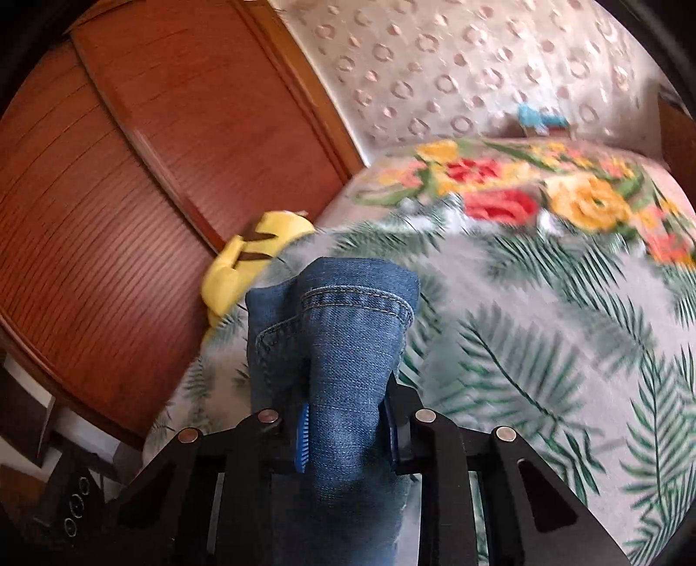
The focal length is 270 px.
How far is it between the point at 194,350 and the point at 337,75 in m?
2.011

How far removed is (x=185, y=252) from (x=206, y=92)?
0.569 m

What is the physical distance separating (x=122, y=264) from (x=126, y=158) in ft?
0.997

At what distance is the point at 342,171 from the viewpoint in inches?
47.52

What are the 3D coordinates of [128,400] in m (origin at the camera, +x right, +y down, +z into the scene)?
(-0.611, 0.267, 0.583)

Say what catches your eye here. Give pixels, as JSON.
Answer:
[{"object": "yellow plush toy", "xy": [252, 261]}, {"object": "jeans", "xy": [344, 331]}, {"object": "wooden wardrobe", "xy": [109, 196]}, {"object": "floral blanket", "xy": [522, 192]}]

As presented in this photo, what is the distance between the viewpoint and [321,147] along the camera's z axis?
1096 mm

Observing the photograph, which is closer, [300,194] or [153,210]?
[153,210]

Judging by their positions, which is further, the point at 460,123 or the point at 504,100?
the point at 460,123

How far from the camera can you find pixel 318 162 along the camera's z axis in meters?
1.092

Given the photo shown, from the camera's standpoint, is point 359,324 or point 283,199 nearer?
point 359,324

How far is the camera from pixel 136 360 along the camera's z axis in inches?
24.05

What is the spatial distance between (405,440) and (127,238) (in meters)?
0.804

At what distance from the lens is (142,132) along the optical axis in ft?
1.703

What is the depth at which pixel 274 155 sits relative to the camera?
0.919 metres

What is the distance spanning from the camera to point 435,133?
1610mm

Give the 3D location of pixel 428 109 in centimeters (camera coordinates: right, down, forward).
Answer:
(59.8, -136.1, 148.1)

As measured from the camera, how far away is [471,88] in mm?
1210
